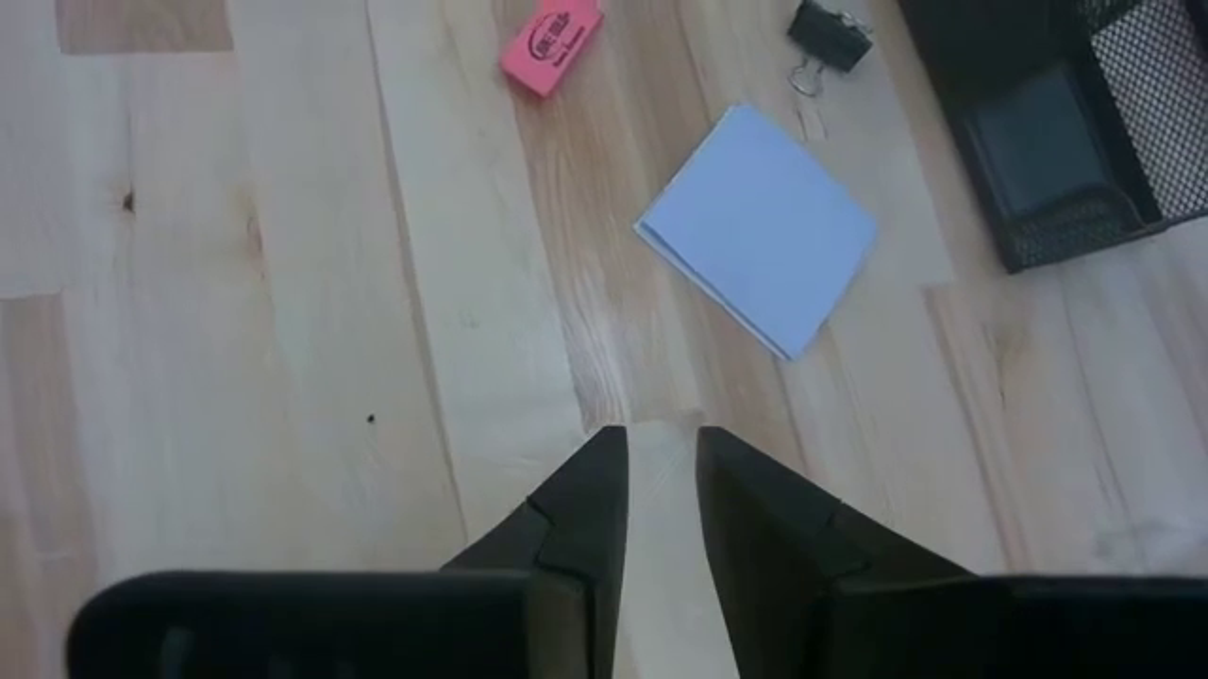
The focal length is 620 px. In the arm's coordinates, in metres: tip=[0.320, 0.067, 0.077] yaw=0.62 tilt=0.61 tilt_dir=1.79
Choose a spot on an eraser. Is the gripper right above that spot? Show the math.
Eraser: at (542, 49)
Spot straight below the gripper: (557, 453)
Gap right in the image ~ -0.010 m
Gap up in the image ~ 0.142 m
Image right, in the arm's axes = (cos(yaw), sin(yaw)) = (cos(0.62), sin(0.62)) = (0.814, 0.581)
Image up, in the arm's axes = (-sin(yaw), cos(yaw)) = (-0.581, 0.814)
Move = gap right * image right + gap up * image up = -0.010 * (0.814, 0.581) + 0.142 * (-0.581, 0.814) = (-0.091, 0.110) m
New position = tip + move = (0.320, 0.067) + (-0.091, 0.110) = (0.229, 0.177) m
Distance to move = sqrt((-0.091)**2 + 0.110**2) = 0.143 m
Lined up (within 0.02 m)? 0.143 >= 0.02, so no
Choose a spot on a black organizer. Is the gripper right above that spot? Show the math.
Black organizer: at (1067, 76)
Spot straight below the gripper: (557, 453)
Gap right in the image ~ 0.257 m
Gap up in the image ~ 0.188 m
Image right, in the arm's axes = (cos(yaw), sin(yaw)) = (cos(0.62), sin(0.62)) = (0.814, 0.581)
Image up, in the arm's axes = (-sin(yaw), cos(yaw)) = (-0.581, 0.814)
Move = gap right * image right + gap up * image up = 0.257 * (0.814, 0.581) + 0.188 * (-0.581, 0.814) = (0.100, 0.302) m
New position = tip + move = (0.320, 0.067) + (0.100, 0.302) = (0.420, 0.369) m
Distance to move = sqrt(0.100**2 + 0.302**2) = 0.318 m
Lined up (within 0.02 m)? 0.318 >= 0.02, so no
